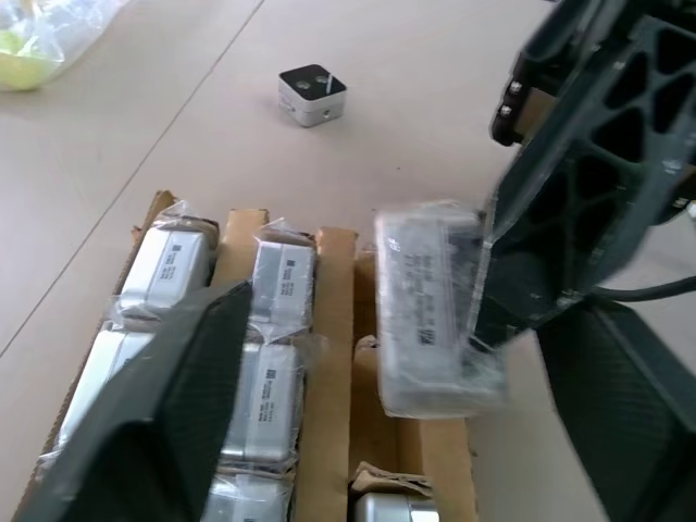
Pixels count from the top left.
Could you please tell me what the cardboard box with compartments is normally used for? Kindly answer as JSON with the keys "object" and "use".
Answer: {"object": "cardboard box with compartments", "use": "holding items and keeping them separated during storage or shipping"}
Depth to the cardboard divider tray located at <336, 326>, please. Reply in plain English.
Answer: The camera is separated from the cardboard divider tray located at <336, 326> by 179 millimeters.
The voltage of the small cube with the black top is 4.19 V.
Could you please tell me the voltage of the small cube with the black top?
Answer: The voltage of the small cube with the black top is 4.19 V.
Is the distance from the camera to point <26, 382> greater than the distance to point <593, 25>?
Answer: yes
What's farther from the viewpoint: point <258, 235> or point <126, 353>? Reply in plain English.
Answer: Of point <258, 235> and point <126, 353>, the one sitting further away is point <258, 235>.
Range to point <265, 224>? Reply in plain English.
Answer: In this image, the depth of point <265, 224> is roughly 194 millimeters.
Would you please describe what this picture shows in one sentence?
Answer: A black gripper is next to a plastic-wrapped, silvery-white item above a cardboard box holding similar wrapped items, with a small black-topped cube on the pale floor behind.
